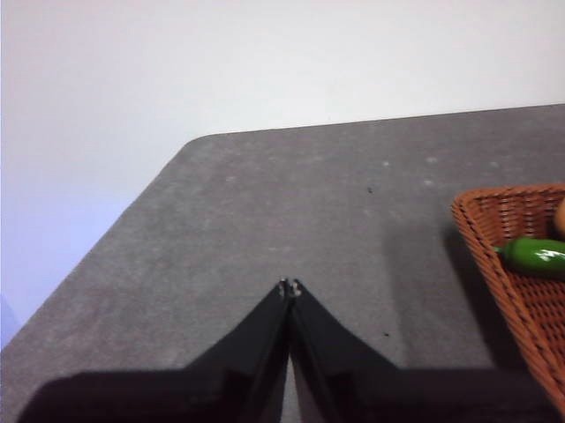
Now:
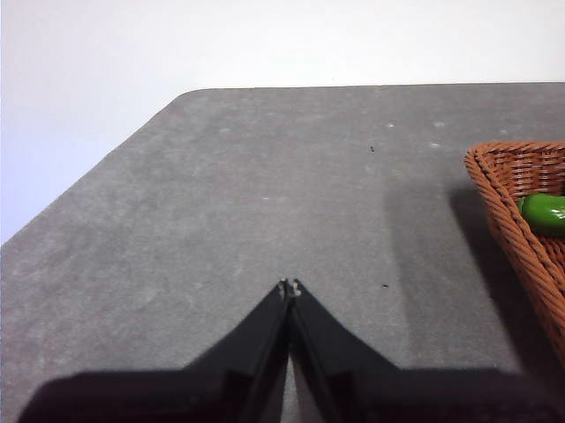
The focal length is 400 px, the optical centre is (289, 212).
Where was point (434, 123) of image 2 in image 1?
[427, 159]
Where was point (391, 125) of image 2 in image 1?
[386, 163]
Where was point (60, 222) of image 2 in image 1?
[85, 285]
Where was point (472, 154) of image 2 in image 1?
[458, 203]
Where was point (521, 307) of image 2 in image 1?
[512, 350]
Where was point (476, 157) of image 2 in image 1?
[461, 206]
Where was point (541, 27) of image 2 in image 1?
[525, 55]
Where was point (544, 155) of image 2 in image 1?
[526, 198]
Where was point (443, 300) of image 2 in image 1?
[440, 346]
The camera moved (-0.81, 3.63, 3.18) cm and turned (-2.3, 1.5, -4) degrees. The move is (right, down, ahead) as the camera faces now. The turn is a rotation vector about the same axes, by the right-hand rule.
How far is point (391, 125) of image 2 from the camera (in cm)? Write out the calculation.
In image 1: (386, 163)
Lens distortion: small
Corrected for the turn = (386, 163) rotated by (2.3, -1.5, 4) degrees = (379, 154)
Shift in y = 154 - 125 = 29 px
Pixels from centre = 154 - 212 = -58 px
Depth = (focal length · move down - pixels from centre · move ahead) / shift = (400 · 3.63 - (-58) · 3.18) / 29 = (1452 - (-184.44)) / 29 = 1636.44 / 29 = 56.4 cm
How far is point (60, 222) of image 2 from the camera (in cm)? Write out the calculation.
In image 1: (85, 285)
Lens distortion: small
Corrected for the turn = (85, 285) rotated by (2.3, -1.5, 4) degrees = (69, 255)
Shift in y = 255 - 222 = 33 px
Pixels from centre = 255 - 212 = 43 px
Depth = (focal length · move down - pixels from centre · move ahead) / shift = (400 · 3.63 - 43 · 3.18) / 33 = (1452 - 136.74) / 33 = 1315.26 / 33 = 39.9 cm
